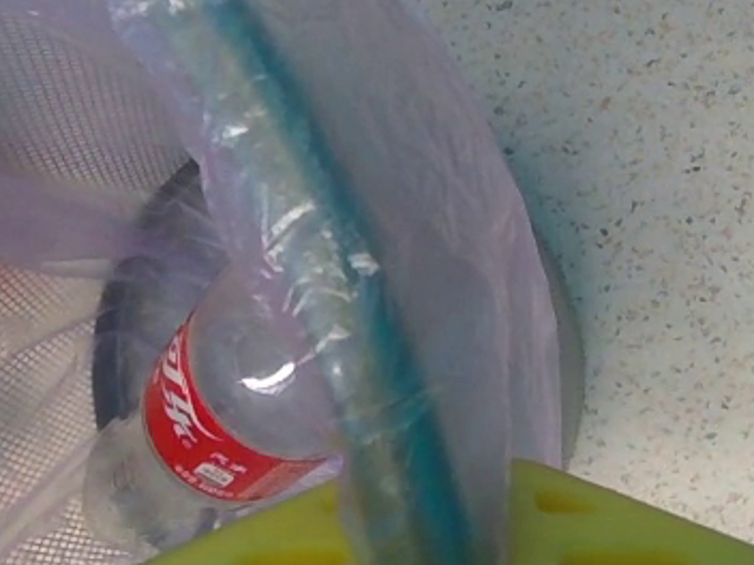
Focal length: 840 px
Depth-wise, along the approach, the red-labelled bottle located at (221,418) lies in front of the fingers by 4.1 inches.
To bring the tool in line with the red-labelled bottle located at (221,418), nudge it left.
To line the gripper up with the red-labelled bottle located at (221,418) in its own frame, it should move 2.4 inches left and 3.2 inches down.
